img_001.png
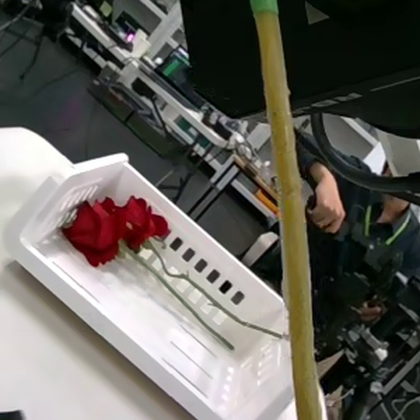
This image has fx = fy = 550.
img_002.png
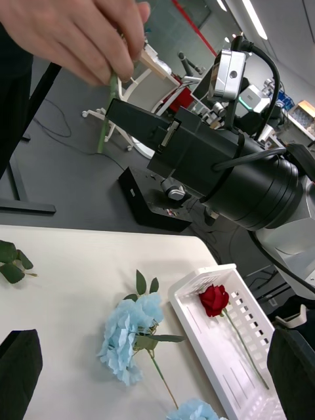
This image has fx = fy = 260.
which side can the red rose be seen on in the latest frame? Right.
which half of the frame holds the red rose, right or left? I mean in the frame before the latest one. Left.
